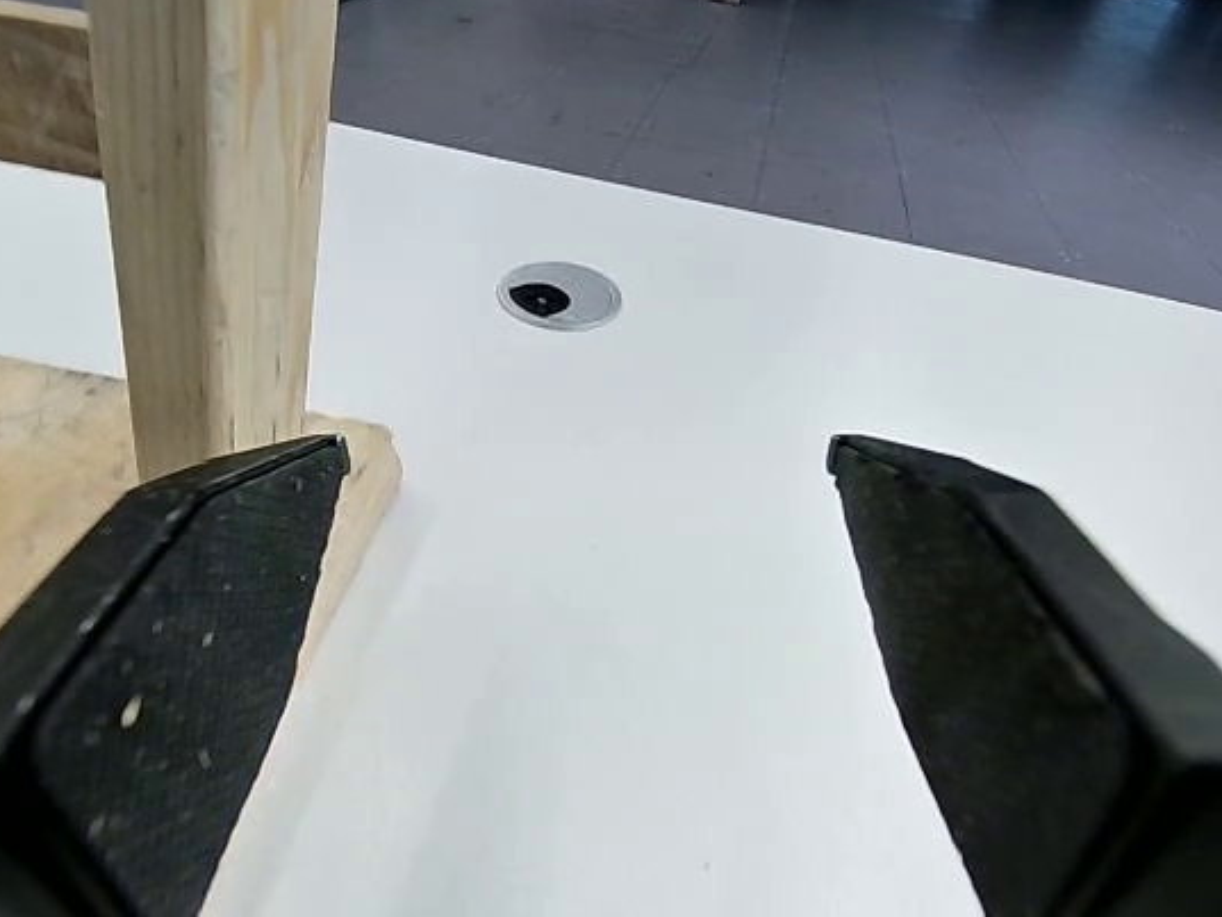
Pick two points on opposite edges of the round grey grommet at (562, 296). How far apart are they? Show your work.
Physical span ≈ 5.7 cm
Edge pixels: (499, 296), (620, 296)
Apparent span = 620 - 499 = 121 px
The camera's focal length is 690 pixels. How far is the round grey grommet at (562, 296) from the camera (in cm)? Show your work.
Distance = focal length · physical span / apparent span = 690 · 5.7 / 121 = 32.5 cm
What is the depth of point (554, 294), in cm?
32.6
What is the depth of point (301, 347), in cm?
17.0
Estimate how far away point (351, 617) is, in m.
0.197
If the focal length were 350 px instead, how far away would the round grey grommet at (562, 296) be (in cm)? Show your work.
Distance = focal length · physical span / apparent span = 350 · 5.7 / 121 = 16.5 cm
